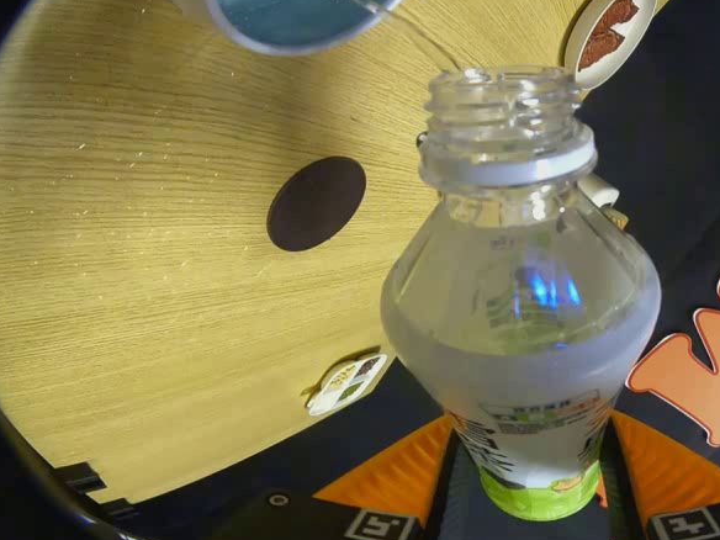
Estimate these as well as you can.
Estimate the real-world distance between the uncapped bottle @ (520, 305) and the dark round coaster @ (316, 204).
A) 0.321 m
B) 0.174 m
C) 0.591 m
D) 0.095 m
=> A) 0.321 m
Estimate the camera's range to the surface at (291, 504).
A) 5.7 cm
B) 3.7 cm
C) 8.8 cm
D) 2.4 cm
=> C) 8.8 cm
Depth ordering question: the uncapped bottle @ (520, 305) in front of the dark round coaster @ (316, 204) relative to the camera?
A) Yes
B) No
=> A) Yes
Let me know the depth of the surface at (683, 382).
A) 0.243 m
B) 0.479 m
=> B) 0.479 m
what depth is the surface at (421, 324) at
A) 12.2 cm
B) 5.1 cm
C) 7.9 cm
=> C) 7.9 cm
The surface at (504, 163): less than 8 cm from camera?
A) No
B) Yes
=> B) Yes
